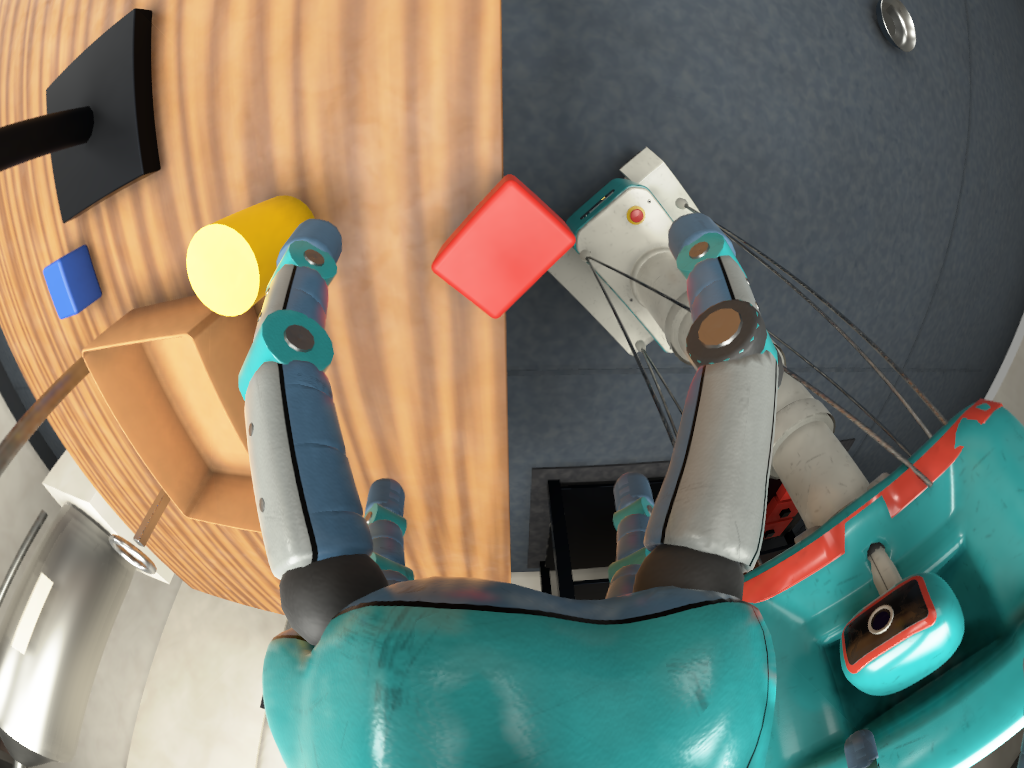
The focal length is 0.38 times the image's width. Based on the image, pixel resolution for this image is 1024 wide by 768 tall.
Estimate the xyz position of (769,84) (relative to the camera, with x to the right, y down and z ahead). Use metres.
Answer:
(0.800, -0.931, 0.752)

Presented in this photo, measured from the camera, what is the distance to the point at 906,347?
1.31 meters

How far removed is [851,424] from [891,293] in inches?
32.88

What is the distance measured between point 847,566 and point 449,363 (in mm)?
422

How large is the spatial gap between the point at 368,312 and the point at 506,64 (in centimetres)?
93.3

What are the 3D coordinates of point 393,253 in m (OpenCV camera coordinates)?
(-0.092, -0.102, 0.280)

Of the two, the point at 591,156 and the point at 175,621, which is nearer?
the point at 591,156

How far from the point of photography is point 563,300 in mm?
1215

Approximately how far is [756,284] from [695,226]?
55.28 inches

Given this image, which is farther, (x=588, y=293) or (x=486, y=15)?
(x=588, y=293)

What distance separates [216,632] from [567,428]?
2.65 m

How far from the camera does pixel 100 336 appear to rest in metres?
0.23

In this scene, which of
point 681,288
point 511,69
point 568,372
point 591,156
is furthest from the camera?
point 568,372

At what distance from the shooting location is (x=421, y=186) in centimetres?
25.0

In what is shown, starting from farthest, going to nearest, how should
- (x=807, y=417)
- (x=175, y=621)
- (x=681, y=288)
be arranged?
(x=175, y=621)
(x=681, y=288)
(x=807, y=417)

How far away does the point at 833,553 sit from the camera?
0.24 m

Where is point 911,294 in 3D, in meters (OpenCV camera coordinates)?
(1.969, -0.441, 1.135)

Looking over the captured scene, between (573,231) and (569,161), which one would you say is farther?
(569,161)

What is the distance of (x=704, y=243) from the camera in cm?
7.7

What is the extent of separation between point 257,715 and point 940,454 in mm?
2853

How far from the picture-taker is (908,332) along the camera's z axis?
1.26 m

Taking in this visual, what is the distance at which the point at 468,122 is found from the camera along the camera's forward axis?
0.22 m

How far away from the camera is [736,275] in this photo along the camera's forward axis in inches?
2.61
